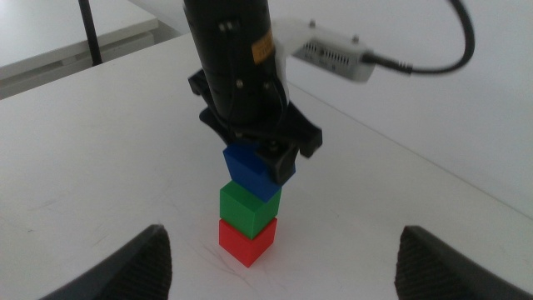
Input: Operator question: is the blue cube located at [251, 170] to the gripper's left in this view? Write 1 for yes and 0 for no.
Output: 1
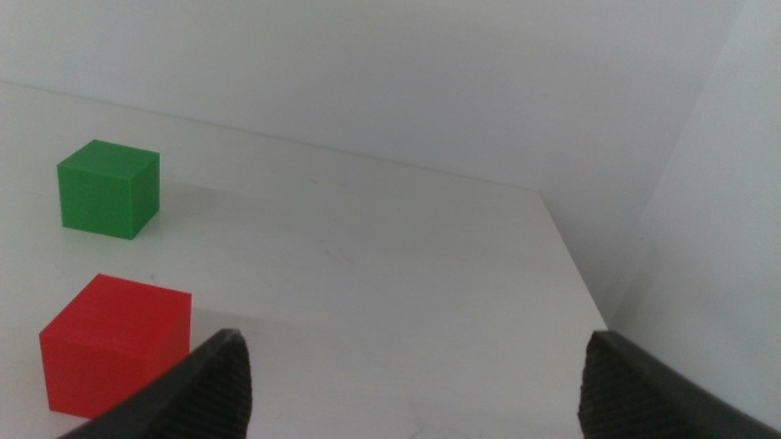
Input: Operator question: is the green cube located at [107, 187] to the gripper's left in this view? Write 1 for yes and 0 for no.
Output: 1
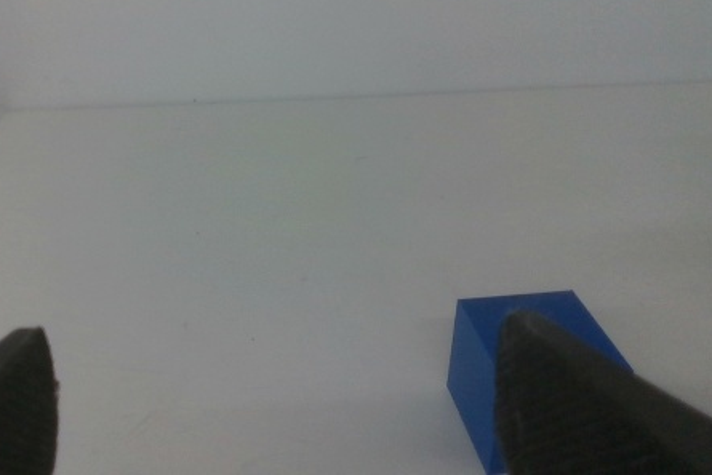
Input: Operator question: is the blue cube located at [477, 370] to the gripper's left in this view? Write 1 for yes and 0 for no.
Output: 0
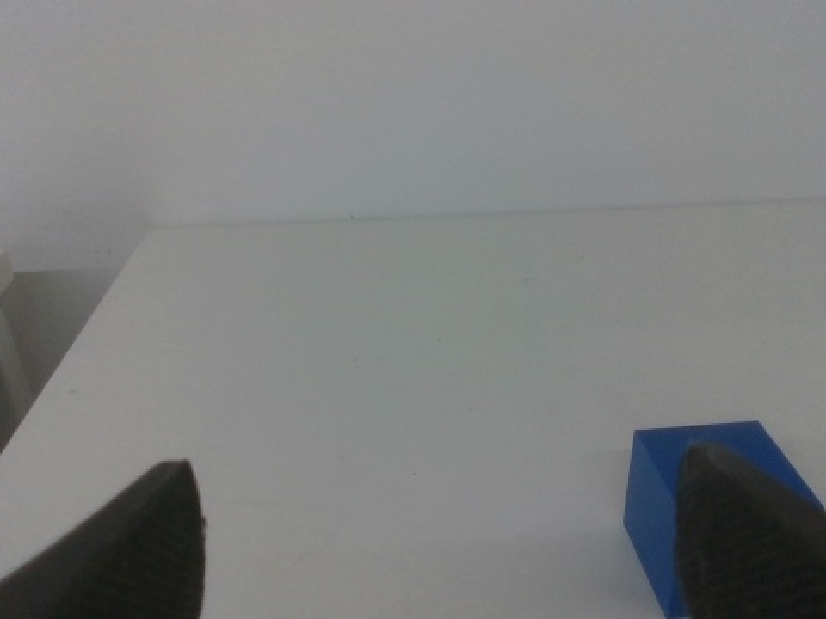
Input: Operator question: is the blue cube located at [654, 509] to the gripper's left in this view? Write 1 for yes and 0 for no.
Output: 0
